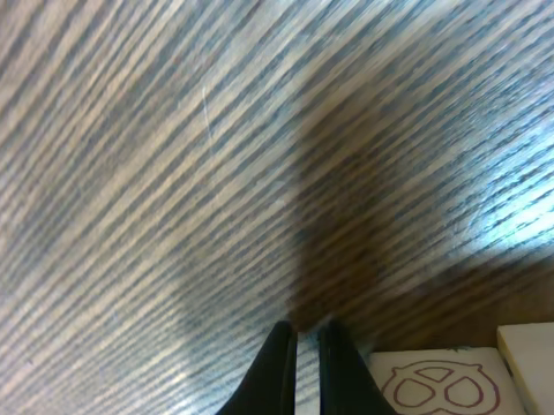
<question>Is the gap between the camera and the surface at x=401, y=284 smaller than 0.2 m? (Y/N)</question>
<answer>Y</answer>
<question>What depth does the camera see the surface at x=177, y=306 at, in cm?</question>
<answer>About 10.5 cm</answer>
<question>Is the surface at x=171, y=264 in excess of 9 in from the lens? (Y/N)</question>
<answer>N</answer>
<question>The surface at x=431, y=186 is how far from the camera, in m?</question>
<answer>About 0.075 m</answer>
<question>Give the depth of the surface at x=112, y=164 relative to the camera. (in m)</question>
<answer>About 0.093 m</answer>
